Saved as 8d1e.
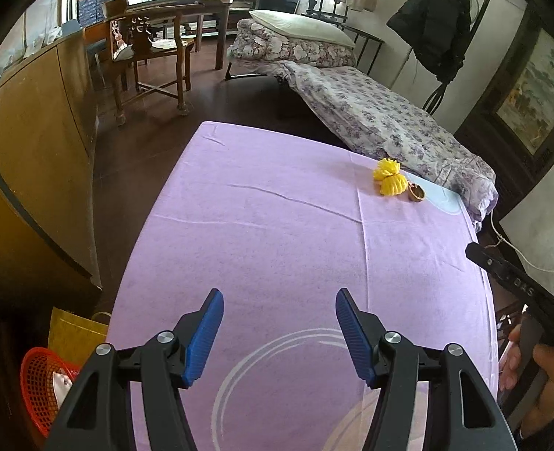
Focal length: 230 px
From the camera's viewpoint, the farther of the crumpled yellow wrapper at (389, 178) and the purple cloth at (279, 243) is the crumpled yellow wrapper.
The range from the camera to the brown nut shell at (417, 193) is 28.8 cm.
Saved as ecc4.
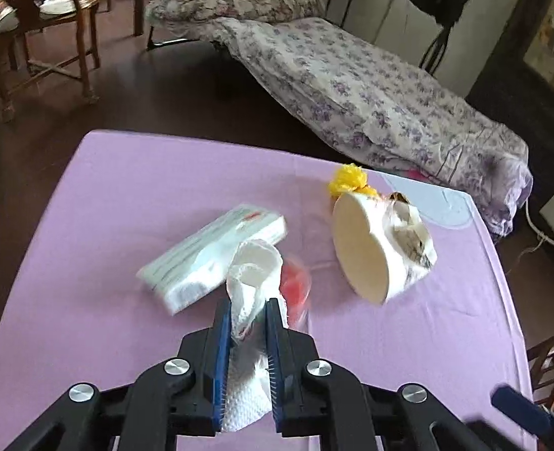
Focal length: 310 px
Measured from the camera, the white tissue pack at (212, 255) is 18.9 cm away.
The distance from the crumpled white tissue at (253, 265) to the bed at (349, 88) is 81.7 cm.
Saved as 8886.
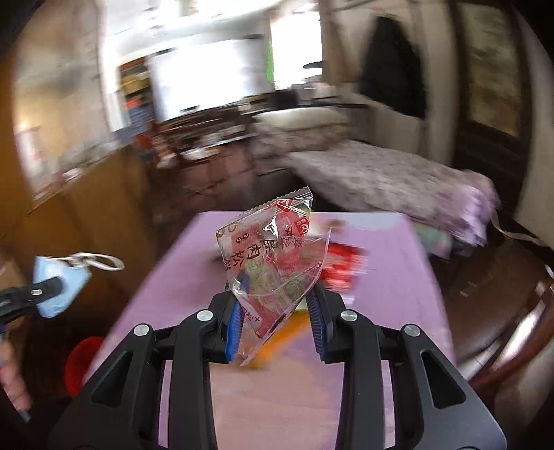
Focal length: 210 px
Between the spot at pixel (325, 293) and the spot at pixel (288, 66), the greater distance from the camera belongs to the spot at pixel (288, 66).
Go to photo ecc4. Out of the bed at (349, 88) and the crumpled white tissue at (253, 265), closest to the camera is the crumpled white tissue.
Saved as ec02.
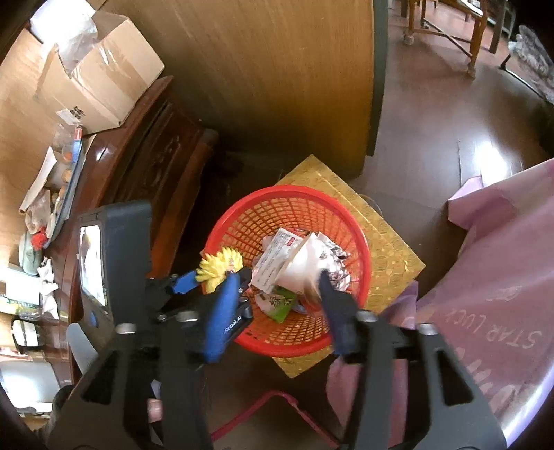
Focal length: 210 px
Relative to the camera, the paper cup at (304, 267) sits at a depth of 26.4 cm.
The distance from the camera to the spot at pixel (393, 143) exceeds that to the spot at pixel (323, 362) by 12.9 cm.
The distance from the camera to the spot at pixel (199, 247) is 69.0 cm.
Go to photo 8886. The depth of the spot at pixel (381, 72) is 85.2 cm.
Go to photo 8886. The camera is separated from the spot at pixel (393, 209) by 76.3 cm.
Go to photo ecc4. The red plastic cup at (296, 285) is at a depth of 19.5 cm.
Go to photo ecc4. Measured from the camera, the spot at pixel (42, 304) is 16.7 cm away.
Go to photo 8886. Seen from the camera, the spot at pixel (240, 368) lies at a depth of 20.4 cm.
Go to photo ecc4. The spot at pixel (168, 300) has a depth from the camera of 16.6 cm.
